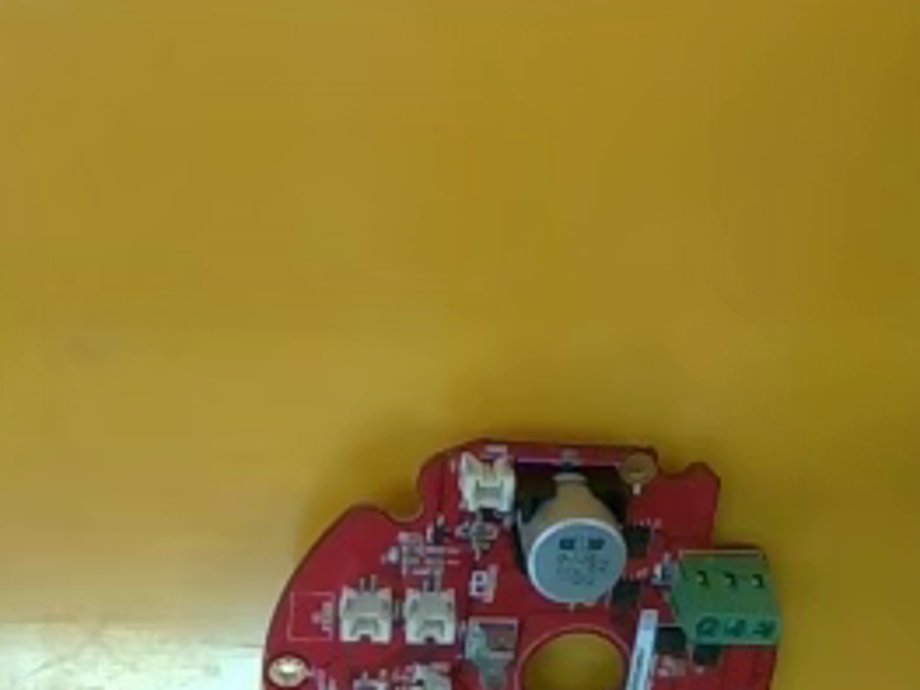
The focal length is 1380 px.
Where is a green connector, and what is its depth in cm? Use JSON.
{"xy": [725, 597], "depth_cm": 23.5}
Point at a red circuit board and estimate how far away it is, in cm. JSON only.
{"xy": [358, 653], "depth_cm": 23.1}
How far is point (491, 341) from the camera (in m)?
0.231
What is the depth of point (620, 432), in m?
0.237
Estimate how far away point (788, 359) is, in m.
0.233
